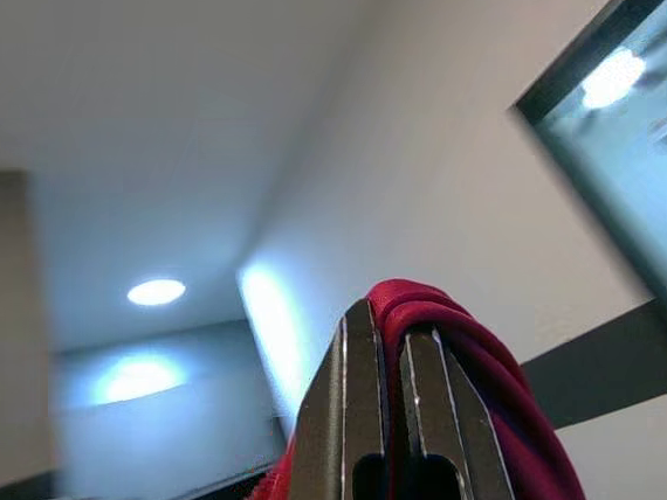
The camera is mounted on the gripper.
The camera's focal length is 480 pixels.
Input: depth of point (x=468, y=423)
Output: 69 mm
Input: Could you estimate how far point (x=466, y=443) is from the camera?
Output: 66 mm
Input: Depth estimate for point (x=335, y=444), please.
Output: 66 mm
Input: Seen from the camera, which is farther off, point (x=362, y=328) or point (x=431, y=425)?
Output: Point (x=362, y=328)
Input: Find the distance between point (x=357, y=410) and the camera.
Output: 70 mm
